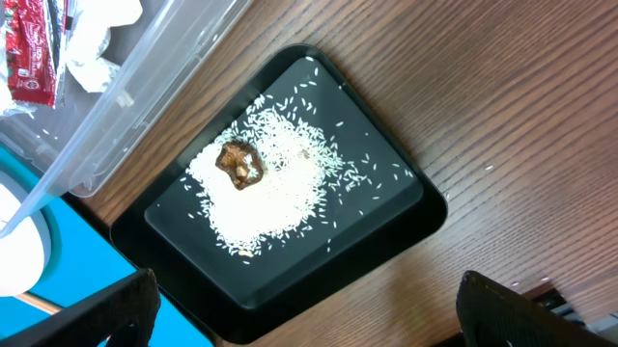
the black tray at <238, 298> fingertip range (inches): 11.7
